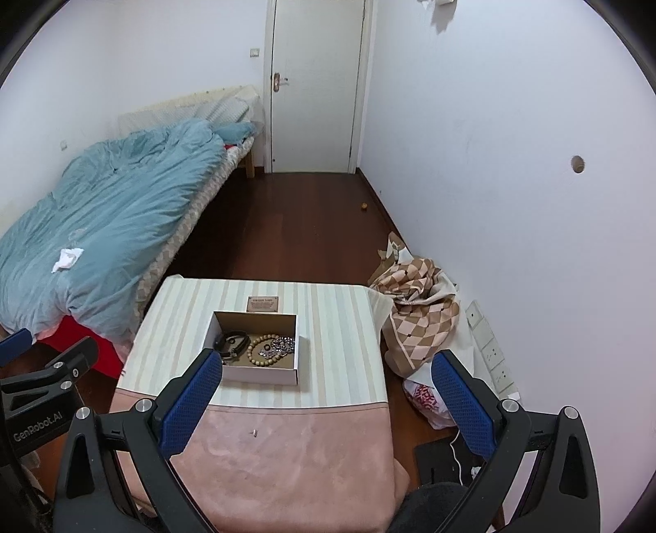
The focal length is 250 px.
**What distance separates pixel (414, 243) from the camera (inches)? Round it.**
~53 inches

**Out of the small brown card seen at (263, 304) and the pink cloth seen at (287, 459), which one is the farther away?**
The small brown card

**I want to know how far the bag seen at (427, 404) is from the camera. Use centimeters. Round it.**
~69 centimeters

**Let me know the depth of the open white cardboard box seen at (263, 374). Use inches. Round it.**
~16 inches

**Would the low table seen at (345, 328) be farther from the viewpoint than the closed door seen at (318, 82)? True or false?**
False

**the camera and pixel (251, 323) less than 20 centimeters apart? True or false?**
False

